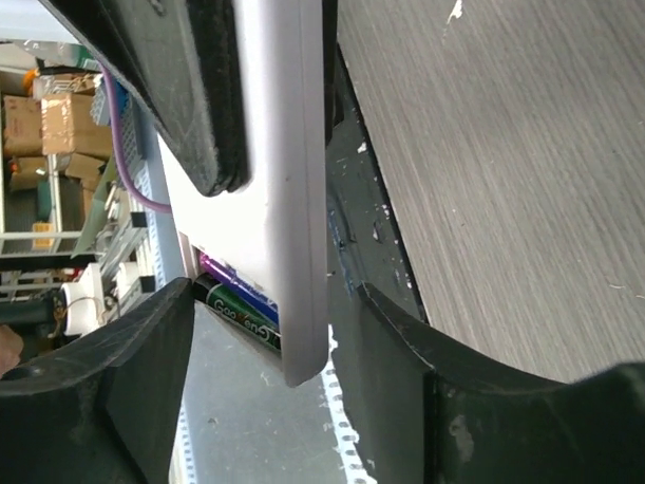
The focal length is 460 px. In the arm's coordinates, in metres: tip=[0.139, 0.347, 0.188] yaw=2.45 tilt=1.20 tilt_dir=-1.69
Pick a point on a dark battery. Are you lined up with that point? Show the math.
Dark battery: pixel (243, 317)
Going straight down, the gripper lands at: (538, 267)
Offset right in the picture ≈ 0.018 m (as if seen from straight overhead; perspective puts the point's pixel left of the landing spot)
Offset up in the picture ≈ -0.007 m
Picture right, in the arm's axes = (cos(yaw), sin(yaw)) = (cos(2.45), sin(2.45)) = (-0.770, 0.638)
Picture up, in the arm's axes = (-sin(yaw), cos(yaw)) = (-0.638, -0.770)
Move = offset right × picture right + offset up × picture up = 0.018 × (-0.770, 0.638) + (-0.007) × (-0.638, -0.770) = (-0.009, 0.017) m
Target = tip + move = (0.139, 0.347) + (-0.009, 0.017) = (0.130, 0.364) m
Length of the move = √((-0.009)² + 0.017²) = 0.019 m
Lined up (within 0.02 m)? 0.019 < 0.02, so yes
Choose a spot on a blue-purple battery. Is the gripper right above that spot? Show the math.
Blue-purple battery: pixel (240, 283)
Going straight down, the gripper lands at: (538, 267)
Offset right in the picture ≈ 0.022 m (as if seen from straight overhead; perspective puts the point's pixel left of the landing spot)
Offset up in the picture ≈ 0.002 m
Picture right, in the arm's axes = (cos(yaw), sin(yaw)) = (cos(2.45), sin(2.45)) = (-0.770, 0.638)
Picture up, in the arm's axes = (-sin(yaw), cos(yaw)) = (-0.638, -0.770)
Move = offset right × picture right + offset up × picture up = 0.022 × (-0.770, 0.638) + 0.002 × (-0.638, -0.770) = (-0.018, 0.012) m
Target = tip + move = (0.139, 0.347) + (-0.018, 0.012) = (0.121, 0.359) m
Length of the move = √((-0.018)² + 0.012²) = 0.022 m
Lined up (within 0.02 m)? 0.022 ≥ 0.02, so no
